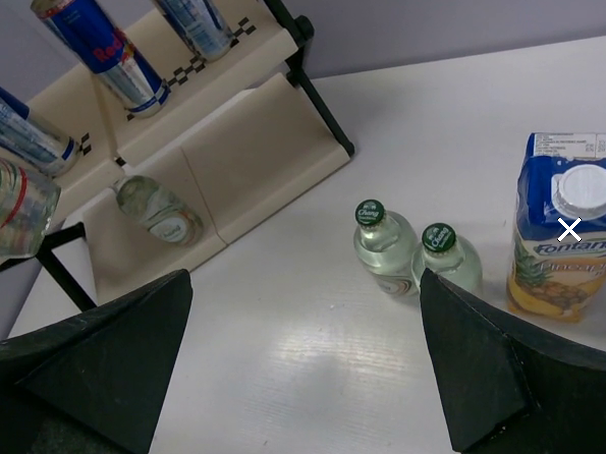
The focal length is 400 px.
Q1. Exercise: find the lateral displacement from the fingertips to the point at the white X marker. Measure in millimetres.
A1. right 162

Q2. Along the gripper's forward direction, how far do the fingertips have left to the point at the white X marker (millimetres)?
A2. 79

